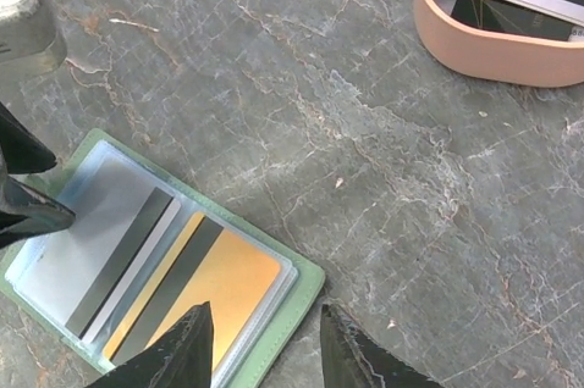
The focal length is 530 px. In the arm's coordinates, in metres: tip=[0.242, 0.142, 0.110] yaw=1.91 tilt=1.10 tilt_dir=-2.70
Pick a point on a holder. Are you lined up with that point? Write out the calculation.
Holder: pixel (279, 323)
Going straight down, the gripper lands at: (311, 335)
Error right in the picture ≈ -0.014 m
Error up in the picture ≈ 0.005 m
Picture right, in the arm's axes = (cos(yaw), sin(yaw)) = (cos(1.91), sin(1.91)) = (-0.333, 0.943)
Picture up, in the arm's axes = (-sin(yaw), cos(yaw)) = (-0.943, -0.333)
Move = error right × picture right + error up × picture up = -0.014 × (-0.333, 0.943) + 0.005 × (-0.943, -0.333) = (0.000, -0.015) m
Target = tip + move = (0.242, 0.142) + (0.000, -0.015) = (0.242, 0.127) m
Distance to move = √(0.000² + (-0.015)²) = 0.015 m
Lined up (within 0.02 m)? 0.015 < 0.02, so yes
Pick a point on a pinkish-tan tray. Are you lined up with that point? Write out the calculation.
Pinkish-tan tray: pixel (538, 53)
Going straight down, the gripper lands at: (311, 335)
Error right in the picture ≈ 0.099 m
Error up in the picture ≈ 0.110 m
Picture right, in the arm's axes = (cos(yaw), sin(yaw)) = (cos(1.91), sin(1.91)) = (-0.333, 0.943)
Picture up, in the arm's axes = (-sin(yaw), cos(yaw)) = (-0.943, -0.333)
Move = error right × picture right + error up × picture up = 0.099 × (-0.333, 0.943) + 0.110 × (-0.943, -0.333) = (-0.137, 0.057) m
Target = tip + move = (0.242, 0.142) + (-0.137, 0.057) = (0.105, 0.199) m
Distance to move = √((-0.137)² + 0.057²) = 0.148 m
Lined up (within 0.02 m)? 0.148 ≥ 0.02, so no
